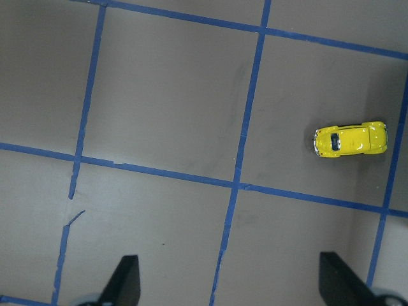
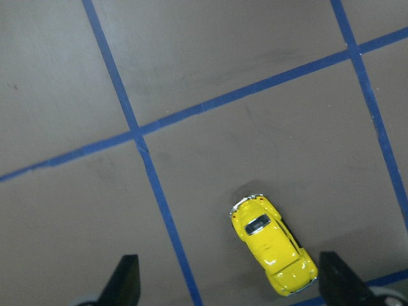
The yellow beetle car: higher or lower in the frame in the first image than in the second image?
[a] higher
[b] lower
[a]
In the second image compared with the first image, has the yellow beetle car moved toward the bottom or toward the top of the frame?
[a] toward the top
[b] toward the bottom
[b]
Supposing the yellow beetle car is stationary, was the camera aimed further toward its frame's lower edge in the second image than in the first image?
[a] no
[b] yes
[a]
